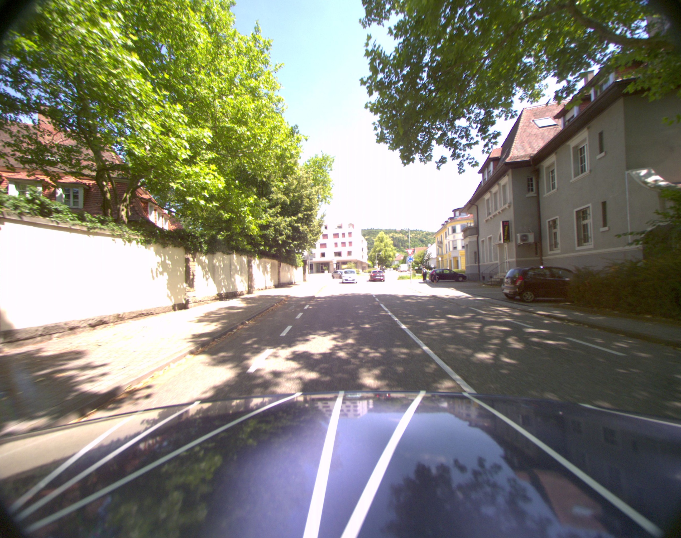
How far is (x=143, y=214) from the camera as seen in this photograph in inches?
703

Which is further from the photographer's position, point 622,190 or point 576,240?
point 576,240

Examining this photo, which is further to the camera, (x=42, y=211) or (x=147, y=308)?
(x=147, y=308)

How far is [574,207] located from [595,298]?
8.60m

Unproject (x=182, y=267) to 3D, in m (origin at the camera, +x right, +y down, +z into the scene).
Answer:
(-6.13, -0.06, 9.31)

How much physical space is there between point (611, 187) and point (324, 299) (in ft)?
46.5

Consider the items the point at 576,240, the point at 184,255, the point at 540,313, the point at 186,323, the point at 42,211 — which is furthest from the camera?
the point at 576,240

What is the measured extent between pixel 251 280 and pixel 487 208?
20.9 m

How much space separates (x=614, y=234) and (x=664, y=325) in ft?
23.4

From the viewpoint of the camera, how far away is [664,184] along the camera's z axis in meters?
9.52

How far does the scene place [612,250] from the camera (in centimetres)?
1068

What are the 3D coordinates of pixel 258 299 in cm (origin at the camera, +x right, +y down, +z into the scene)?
(-448, 166, 1312)

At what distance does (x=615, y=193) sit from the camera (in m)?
10.3

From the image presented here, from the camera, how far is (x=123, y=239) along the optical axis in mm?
6968

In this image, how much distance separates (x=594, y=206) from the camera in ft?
37.7

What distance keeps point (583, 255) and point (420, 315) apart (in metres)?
10.6

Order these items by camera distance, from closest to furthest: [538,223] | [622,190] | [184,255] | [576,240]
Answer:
[184,255] < [622,190] < [576,240] < [538,223]

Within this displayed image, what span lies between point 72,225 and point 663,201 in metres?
17.1

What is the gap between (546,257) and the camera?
15.6 metres

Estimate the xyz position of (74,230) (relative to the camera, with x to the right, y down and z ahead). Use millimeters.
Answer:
(-6372, -917, 5786)

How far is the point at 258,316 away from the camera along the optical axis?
841 centimetres

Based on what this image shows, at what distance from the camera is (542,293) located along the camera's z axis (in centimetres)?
990

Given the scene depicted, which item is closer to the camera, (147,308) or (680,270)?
(680,270)
